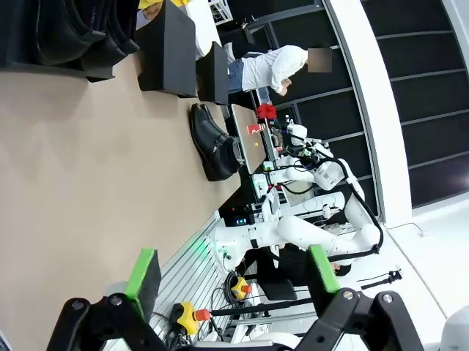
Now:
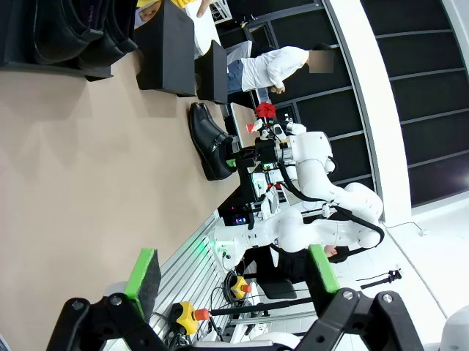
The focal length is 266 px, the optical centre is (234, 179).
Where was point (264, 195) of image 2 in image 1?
[264, 196]
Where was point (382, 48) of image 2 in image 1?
[383, 49]
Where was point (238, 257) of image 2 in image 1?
[239, 257]
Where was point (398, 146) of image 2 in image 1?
[398, 147]
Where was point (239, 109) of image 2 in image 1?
[240, 110]
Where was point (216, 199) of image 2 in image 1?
[217, 200]
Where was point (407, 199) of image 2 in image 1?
[408, 200]
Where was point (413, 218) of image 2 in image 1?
[414, 219]
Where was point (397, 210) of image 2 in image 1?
[398, 211]
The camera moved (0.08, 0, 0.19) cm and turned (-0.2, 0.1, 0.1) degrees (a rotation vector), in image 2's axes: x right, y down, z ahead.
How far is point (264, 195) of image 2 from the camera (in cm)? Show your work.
In image 1: (264, 196)
Lens distortion: small
With the camera's turn undone = (264, 196) rotated by (0.2, -0.1, -0.1) degrees = (264, 195)
Parallax in x = 264 - 264 = 0 px, too small to triangulate
Depth by eye ≈ 234.5 cm
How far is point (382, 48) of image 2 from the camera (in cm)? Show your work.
In image 1: (383, 49)
Lens distortion: too large to triangulate
Depth by eye ≈ 328.5 cm
